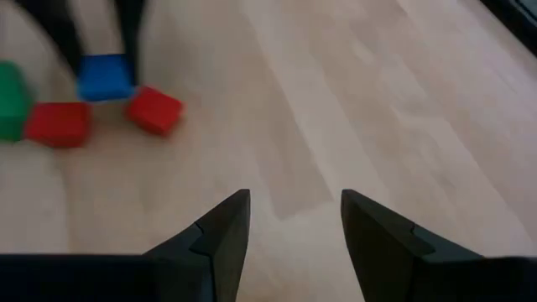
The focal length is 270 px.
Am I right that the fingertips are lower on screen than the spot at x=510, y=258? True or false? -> false
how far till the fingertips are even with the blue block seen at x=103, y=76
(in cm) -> 10.2 centimetres
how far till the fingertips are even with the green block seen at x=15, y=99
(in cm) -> 10.7 centimetres
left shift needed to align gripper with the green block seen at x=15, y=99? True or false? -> true
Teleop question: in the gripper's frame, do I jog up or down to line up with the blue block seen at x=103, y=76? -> up
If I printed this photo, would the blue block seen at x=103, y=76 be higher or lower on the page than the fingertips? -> higher
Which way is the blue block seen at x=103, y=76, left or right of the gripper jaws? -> left
